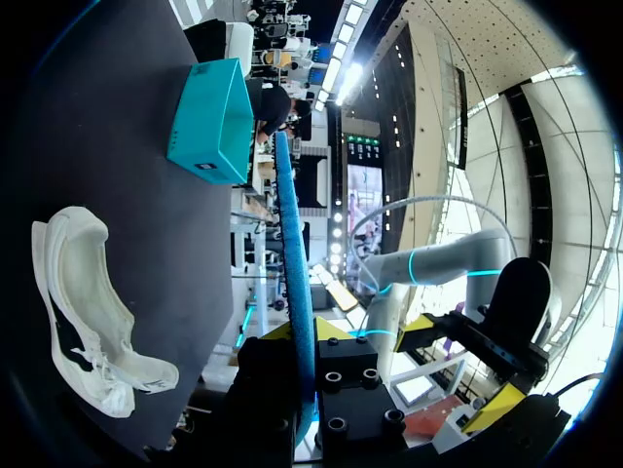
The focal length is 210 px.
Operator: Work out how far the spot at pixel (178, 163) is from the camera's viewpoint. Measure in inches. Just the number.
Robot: 16.5
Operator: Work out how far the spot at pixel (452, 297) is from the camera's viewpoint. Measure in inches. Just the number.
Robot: 158.7
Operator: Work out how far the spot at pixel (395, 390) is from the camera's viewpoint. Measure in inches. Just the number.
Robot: 90.7
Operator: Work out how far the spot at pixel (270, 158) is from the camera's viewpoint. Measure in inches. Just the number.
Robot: 84.9
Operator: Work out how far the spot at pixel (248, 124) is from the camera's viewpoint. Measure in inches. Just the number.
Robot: 28.4
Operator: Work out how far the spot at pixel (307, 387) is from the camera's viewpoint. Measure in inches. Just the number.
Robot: 2.7
